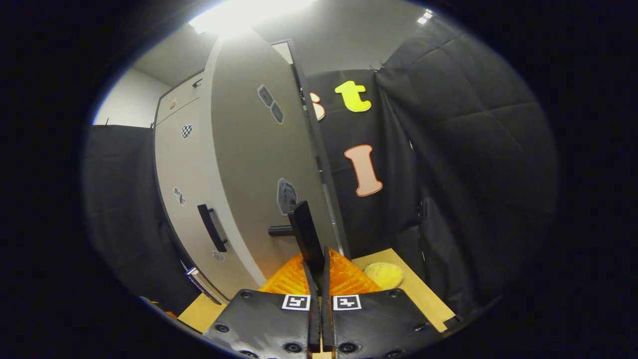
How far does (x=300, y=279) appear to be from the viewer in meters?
0.091

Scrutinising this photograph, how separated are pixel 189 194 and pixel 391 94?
3.779ft

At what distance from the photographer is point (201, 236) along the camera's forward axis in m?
0.356

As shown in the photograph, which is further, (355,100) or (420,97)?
(355,100)

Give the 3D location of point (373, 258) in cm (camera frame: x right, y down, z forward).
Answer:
(31.2, 50.0, 80.8)

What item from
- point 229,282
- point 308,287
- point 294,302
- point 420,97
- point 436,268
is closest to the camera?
point 294,302

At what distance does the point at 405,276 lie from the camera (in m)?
0.559

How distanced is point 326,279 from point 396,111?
105.4 centimetres

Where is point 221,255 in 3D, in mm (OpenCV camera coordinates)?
(-293, 242, 367)

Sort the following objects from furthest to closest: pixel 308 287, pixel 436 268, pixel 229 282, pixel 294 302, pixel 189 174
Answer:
pixel 436 268
pixel 229 282
pixel 189 174
pixel 308 287
pixel 294 302

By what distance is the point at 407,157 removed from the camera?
0.847 m

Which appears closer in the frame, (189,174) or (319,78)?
(189,174)

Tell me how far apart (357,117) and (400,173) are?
0.456 m

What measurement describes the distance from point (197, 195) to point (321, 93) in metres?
0.872

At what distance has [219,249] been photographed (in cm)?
32.7

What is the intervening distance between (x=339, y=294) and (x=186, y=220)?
19.83 inches

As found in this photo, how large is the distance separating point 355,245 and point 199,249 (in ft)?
2.710

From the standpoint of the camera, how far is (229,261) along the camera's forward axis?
1.217 feet

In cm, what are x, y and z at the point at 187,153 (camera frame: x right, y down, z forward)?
(-36.4, -9.3, 32.0)

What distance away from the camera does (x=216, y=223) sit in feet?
1.072

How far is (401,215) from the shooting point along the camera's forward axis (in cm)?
89.1

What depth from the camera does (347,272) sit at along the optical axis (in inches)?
3.88

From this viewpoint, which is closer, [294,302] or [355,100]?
[294,302]
